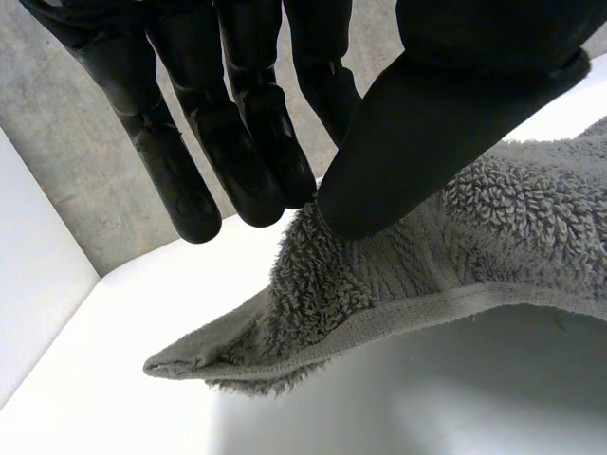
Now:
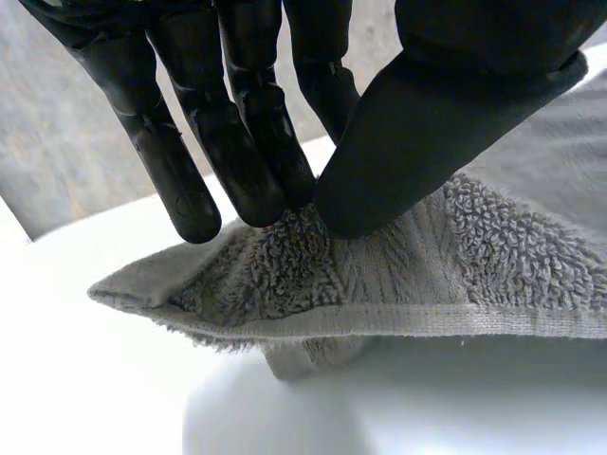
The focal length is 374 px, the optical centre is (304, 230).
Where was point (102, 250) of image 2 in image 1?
[173, 279]
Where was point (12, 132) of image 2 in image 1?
[82, 174]
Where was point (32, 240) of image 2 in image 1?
[101, 278]
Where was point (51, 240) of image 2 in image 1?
[118, 278]
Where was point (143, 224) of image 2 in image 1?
[209, 251]
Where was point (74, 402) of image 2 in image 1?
[176, 432]
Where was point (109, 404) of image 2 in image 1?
[216, 432]
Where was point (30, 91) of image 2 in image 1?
[97, 134]
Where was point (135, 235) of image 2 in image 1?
[203, 262]
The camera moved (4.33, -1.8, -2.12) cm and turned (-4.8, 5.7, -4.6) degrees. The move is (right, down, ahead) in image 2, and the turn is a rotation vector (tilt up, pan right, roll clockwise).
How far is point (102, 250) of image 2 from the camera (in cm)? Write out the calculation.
Same point in image 1: (173, 279)
Lens distortion: small
Without the rotation = (173, 279) rotated by (4.8, -5.7, 4.6) degrees = (128, 236)
Parallax in x = 128 - 102 = 26 px
Pixels from centre = 128 - 304 = -176 px
Depth = (focal length * move right - pixels from centre * move ahead) / parallax = (374 * 4.33 - (-176) * (-2.12)) / 26 = (1619.42 - 373.12) / 26 = 1246.3 / 26 = 47.9 cm
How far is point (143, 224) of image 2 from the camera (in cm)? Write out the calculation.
Same point in image 1: (209, 251)
Lens distortion: small
Without the rotation = (209, 251) rotated by (4.8, -5.7, 4.6) degrees = (168, 210)
Parallax in x = 168 - 143 = 25 px
Pixels from centre = 168 - 304 = -136 px
Depth = (focal length * move right - pixels from centre * move ahead) / parallax = (374 * 4.33 - (-136) * (-2.12)) / 25 = (1619.42 - 288.32) / 25 = 1331.1 / 25 = 53.2 cm
